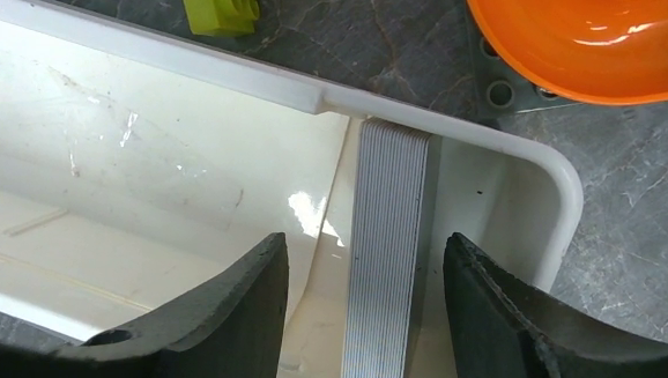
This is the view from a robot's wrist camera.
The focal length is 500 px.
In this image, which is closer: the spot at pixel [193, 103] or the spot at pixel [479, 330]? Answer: The spot at pixel [479, 330] is in front.
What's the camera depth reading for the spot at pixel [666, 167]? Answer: Estimated at 0.165 m.
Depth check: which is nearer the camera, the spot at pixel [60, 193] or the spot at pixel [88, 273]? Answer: The spot at pixel [88, 273] is closer.
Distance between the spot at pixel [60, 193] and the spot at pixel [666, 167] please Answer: My estimate is 0.236 m.
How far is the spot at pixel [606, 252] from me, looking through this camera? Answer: Maybe 0.177 m.
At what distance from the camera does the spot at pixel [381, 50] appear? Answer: Roughly 0.178 m.
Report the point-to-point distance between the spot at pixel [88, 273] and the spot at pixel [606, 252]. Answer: I'd say 0.187 m.
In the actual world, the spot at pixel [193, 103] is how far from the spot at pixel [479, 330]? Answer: Roughly 0.140 m.
